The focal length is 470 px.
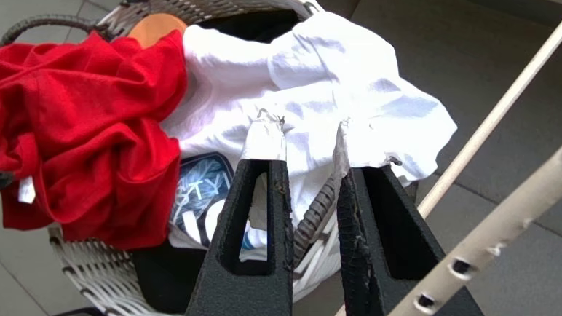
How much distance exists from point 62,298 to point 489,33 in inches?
35.20

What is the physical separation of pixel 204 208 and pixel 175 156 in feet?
0.172

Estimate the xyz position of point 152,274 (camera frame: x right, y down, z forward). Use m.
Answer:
(-0.123, 0.111, 0.451)

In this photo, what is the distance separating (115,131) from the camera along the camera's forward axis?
38.0cm

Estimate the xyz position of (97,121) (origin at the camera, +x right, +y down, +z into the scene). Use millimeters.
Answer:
(-153, -30, 388)

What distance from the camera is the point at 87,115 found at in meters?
0.390

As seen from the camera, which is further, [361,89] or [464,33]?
[464,33]

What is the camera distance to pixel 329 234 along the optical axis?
348mm

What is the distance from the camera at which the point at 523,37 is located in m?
0.628

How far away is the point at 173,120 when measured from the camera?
0.439 m

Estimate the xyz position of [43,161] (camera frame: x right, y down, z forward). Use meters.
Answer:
(-0.198, 0.003, 0.388)

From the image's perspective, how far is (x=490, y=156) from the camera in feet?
2.072

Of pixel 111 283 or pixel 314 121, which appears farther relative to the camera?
pixel 111 283

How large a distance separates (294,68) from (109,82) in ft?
0.509

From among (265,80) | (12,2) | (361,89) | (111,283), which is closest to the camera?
(361,89)

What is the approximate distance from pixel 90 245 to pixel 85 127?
0.192 metres

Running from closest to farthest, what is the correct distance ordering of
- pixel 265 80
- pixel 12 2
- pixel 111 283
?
pixel 265 80 < pixel 111 283 < pixel 12 2

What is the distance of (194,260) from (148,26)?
0.233 m

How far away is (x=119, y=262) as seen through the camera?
52.8 cm

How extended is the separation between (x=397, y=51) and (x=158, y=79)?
1.379 ft

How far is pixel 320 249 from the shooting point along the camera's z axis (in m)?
0.346

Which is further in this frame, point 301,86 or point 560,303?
point 560,303

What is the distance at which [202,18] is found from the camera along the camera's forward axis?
500 millimetres
